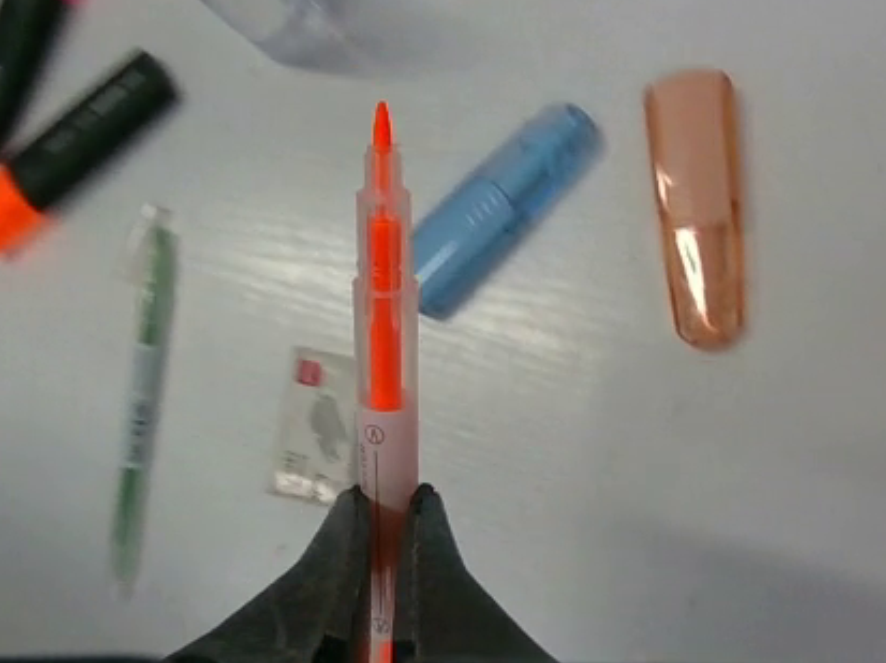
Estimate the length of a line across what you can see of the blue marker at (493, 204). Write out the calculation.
Physical size ~ 2.6 cm
Edge pixels: (467, 179), (525, 233)
Apparent size = sqrt((525 - 467)**2 + (233 - 179)**2) = 79 px
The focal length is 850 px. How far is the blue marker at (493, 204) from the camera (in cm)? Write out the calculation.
Depth = focal length * physical size / apparent size = 850 * 2.6 / 79 = 28.0 cm
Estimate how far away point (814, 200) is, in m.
0.260
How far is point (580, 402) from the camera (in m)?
0.281
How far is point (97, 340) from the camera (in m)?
0.336
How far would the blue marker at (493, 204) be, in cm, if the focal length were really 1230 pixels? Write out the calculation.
Depth = focal length * physical size / apparent size = 1230 * 2.6 / 79 = 40.5 cm
